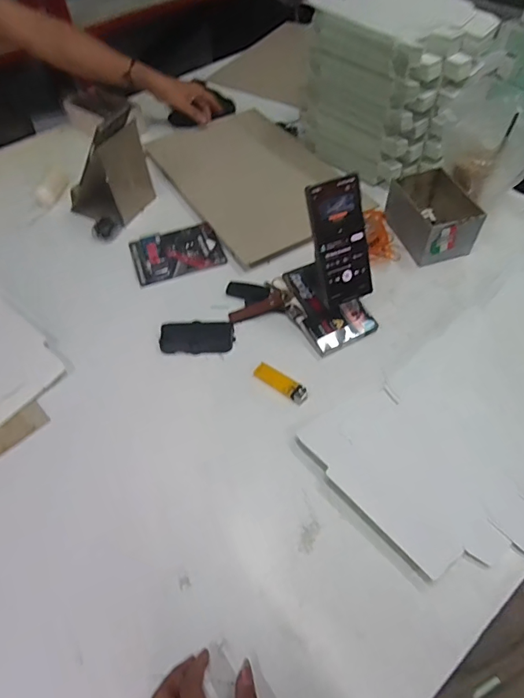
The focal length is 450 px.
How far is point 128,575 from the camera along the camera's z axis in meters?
0.490

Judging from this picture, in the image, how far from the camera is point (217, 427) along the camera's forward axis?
0.589 m

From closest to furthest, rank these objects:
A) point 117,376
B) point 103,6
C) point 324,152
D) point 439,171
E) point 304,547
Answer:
point 304,547, point 117,376, point 439,171, point 324,152, point 103,6

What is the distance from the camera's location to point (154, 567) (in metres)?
0.498

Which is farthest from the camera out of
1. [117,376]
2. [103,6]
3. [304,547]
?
[103,6]

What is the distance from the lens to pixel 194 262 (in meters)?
0.784

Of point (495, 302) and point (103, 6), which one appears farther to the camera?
point (103, 6)

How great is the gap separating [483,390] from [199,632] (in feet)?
1.498

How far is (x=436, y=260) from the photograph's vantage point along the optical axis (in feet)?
2.459

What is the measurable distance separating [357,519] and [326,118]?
0.741 m

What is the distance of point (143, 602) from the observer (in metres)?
0.479

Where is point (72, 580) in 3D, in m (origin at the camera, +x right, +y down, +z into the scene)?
(-0.203, 0.248, 0.485)

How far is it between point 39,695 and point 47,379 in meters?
0.372

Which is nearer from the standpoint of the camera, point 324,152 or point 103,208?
point 103,208

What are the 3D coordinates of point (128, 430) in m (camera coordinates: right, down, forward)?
(-0.175, 0.106, 0.594)

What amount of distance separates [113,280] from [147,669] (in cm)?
55.7

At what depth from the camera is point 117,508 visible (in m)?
0.530

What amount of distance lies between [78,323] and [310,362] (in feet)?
1.196

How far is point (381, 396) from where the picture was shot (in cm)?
60.0

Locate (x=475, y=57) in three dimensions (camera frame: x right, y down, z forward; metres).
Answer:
(0.359, -0.492, 0.766)

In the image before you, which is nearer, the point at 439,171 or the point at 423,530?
the point at 423,530

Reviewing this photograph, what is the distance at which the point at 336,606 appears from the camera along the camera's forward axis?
0.473m

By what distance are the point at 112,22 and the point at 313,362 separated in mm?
2105
